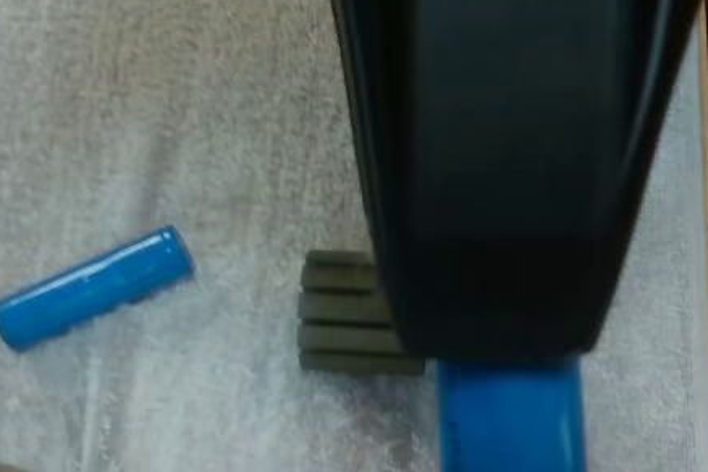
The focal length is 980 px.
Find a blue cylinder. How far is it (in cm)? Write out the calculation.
Pixel: (42, 311)
Endpoints: (80, 264), (101, 312)
Apparent size = sqrt((101 - 80)^2 + (312 - 264)^2) = 52 px
Physical size ≈ 1.7 cm
Depth = focal length * physical size / apparent size = 980 * 1.7 / 52 = 32.0 cm
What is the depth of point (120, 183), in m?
0.363
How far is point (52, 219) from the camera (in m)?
0.356
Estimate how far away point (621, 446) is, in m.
0.331
